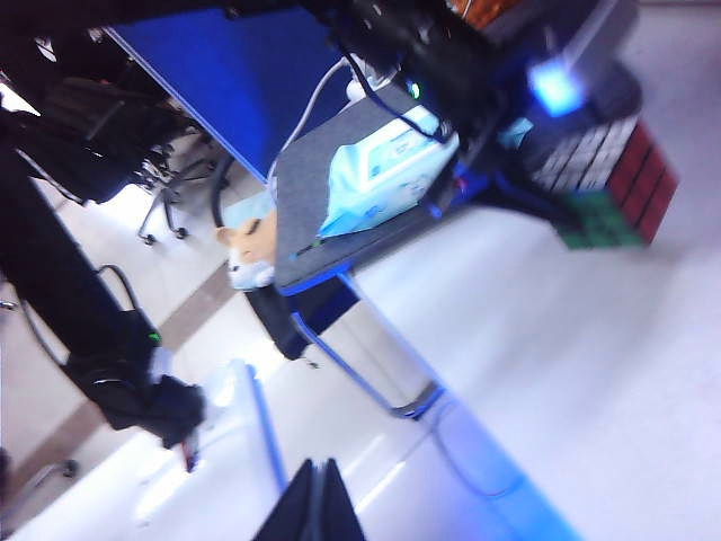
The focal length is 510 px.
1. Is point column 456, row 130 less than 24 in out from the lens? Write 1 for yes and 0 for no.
1
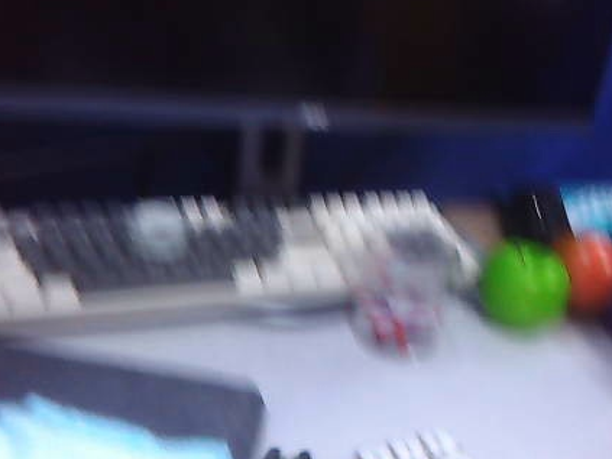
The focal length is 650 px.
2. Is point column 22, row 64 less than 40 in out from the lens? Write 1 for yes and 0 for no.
1
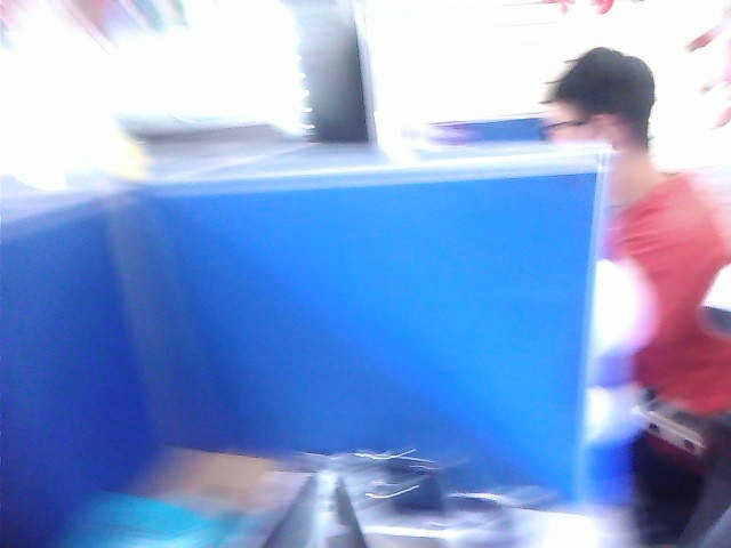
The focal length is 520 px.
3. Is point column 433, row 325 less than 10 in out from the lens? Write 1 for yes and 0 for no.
0
